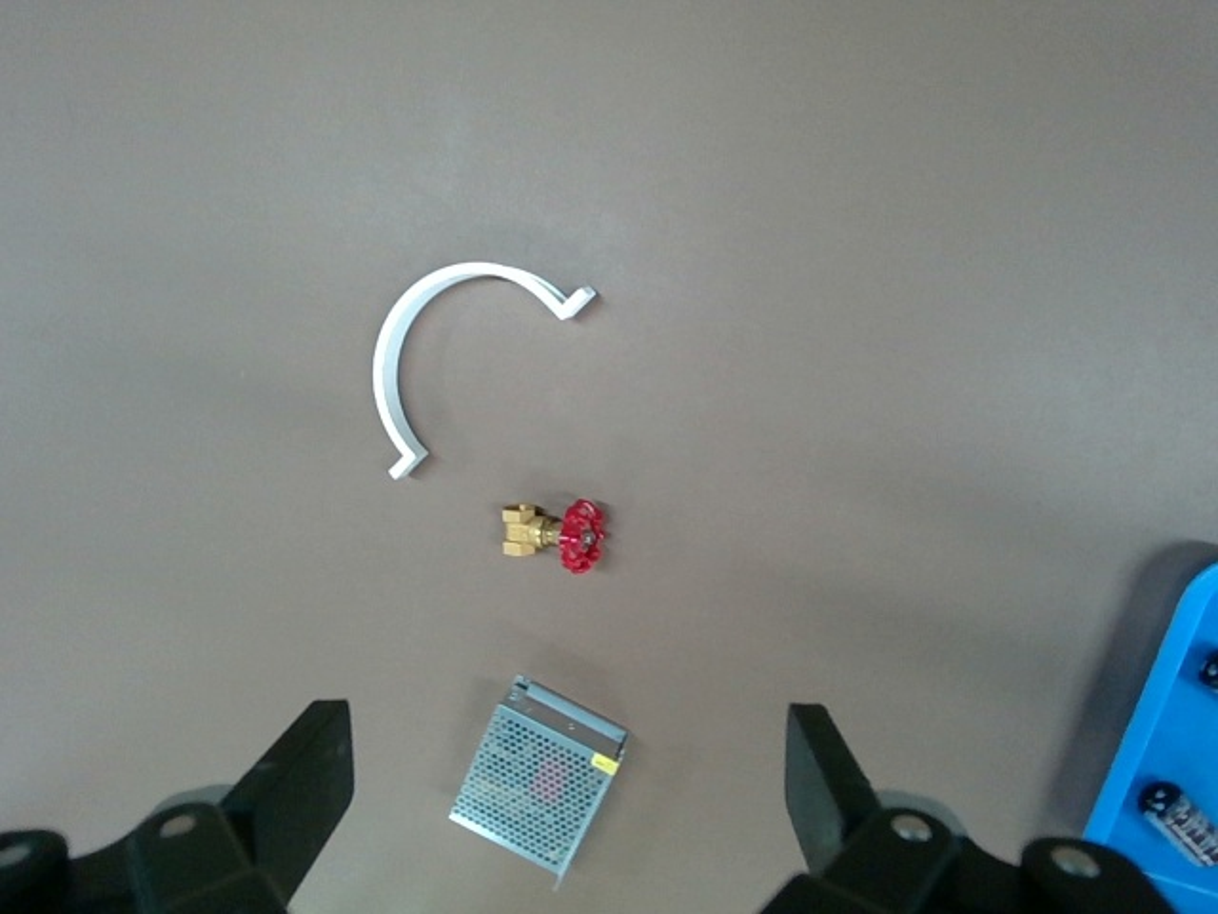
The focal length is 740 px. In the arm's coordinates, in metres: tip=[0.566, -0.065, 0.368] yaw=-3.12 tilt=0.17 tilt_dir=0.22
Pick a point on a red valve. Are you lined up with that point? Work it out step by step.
Red valve: pixel (581, 534)
Spot straight below the gripper: (687, 487)
Gap right in the picture ≈ -0.071 m
Gap up in the picture ≈ -0.027 m
Picture right, in the arm's axes = (cos(yaw), sin(yaw)) = (cos(-3.12), sin(-3.12)) = (-1.000, -0.022)
Picture up, in the arm's axes = (-sin(yaw), cos(yaw)) = (0.022, -1.000)
Move = gap right × picture right + gap up × picture up = -0.071 × (-1.000, -0.022) + (-0.027) × (0.022, -1.000) = (0.070, 0.029) m
Goal = tip + move = (0.566, -0.065) + (0.070, 0.029) = (0.636, -0.036) m
Length of the move = √(0.070² + 0.029²) = 0.076 m
Lined up (within 0.02 m)? 0.076 ≥ 0.02, so no
